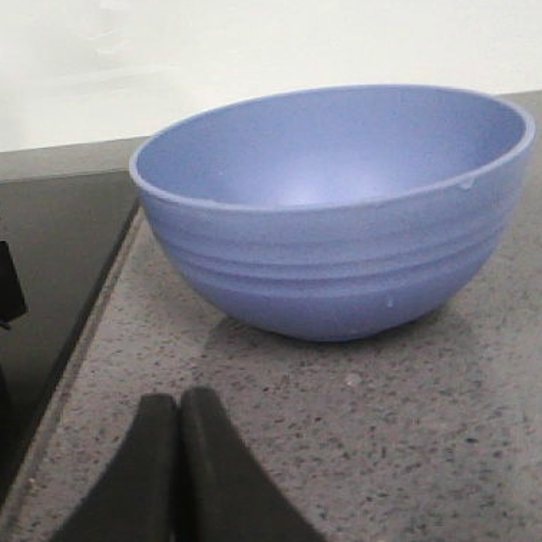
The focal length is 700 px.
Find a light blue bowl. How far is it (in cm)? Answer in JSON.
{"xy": [329, 212], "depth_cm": 20.7}
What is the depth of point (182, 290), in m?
0.333
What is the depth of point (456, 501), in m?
0.196
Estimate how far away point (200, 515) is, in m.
0.079
